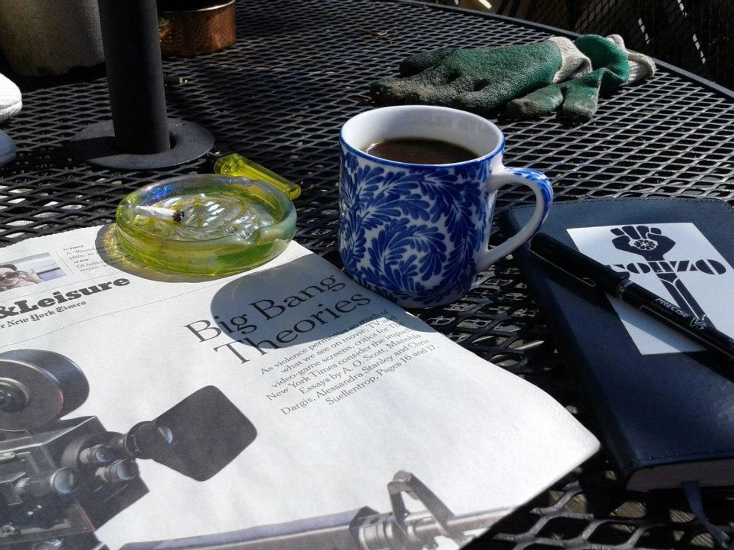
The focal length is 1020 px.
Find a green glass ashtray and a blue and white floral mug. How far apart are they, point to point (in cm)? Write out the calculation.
Green glass ashtray: pixel (205, 224), depth ~ 57.6 cm
Blue and white floral mug: pixel (425, 204), depth ~ 51.6 cm
Gap in the image plane ~ 12.1 cm
Depth gap = 57.6 - 51.6 = 6.0 cm
Total distance = sqrt(gap in the image plane**2 + depth gap**2) = sqrt(12.1**2 + 6.0**2) = 13.5 cm
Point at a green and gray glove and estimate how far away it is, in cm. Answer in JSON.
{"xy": [511, 77], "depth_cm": 76.5}
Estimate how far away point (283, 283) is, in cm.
54.7
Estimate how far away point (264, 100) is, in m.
0.78
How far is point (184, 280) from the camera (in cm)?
54.6
